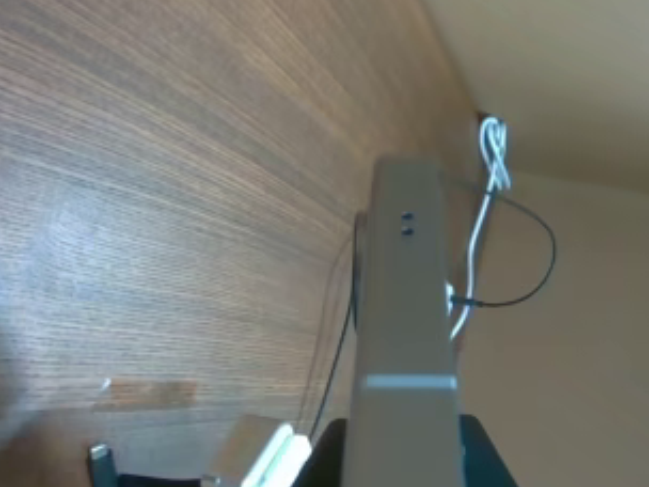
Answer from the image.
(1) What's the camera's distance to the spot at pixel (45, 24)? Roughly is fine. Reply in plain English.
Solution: The spot at pixel (45, 24) has a depth from the camera of 29 centimeters.
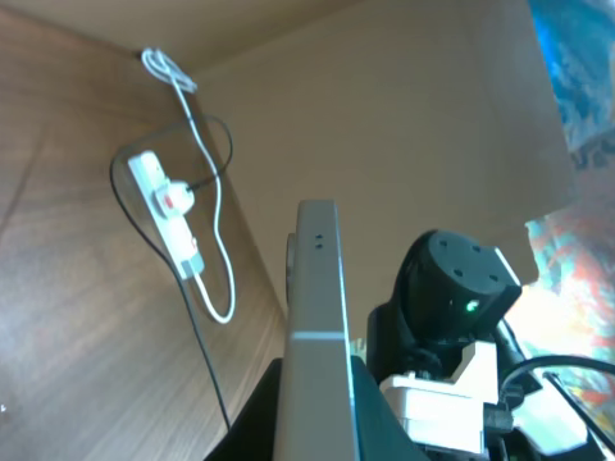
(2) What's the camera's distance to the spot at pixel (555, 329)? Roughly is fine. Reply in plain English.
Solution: The spot at pixel (555, 329) has a depth from the camera of 255 centimeters.
